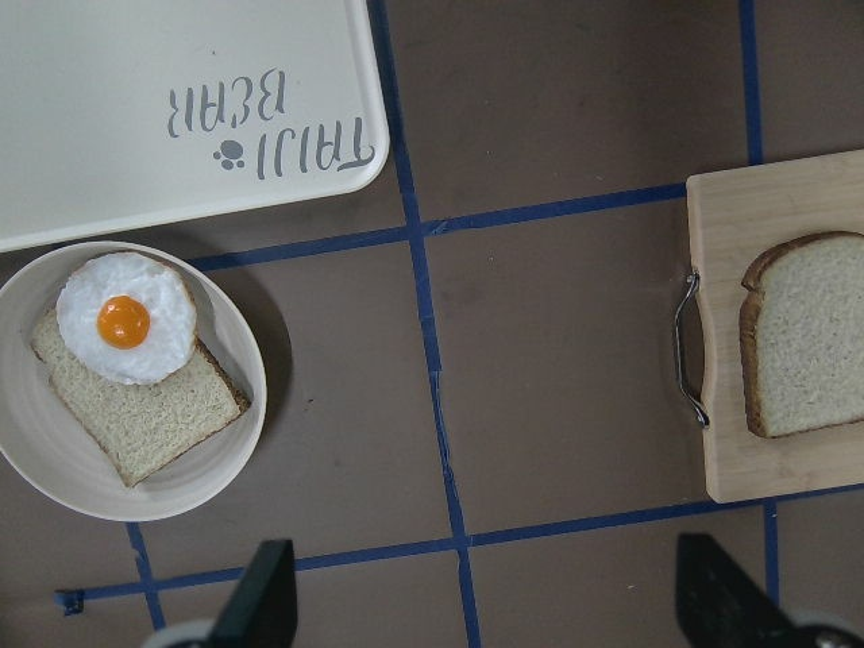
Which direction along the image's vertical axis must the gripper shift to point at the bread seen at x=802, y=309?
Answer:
Up
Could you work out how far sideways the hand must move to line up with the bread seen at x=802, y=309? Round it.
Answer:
0.23m to the right
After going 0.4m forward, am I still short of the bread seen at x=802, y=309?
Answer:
No
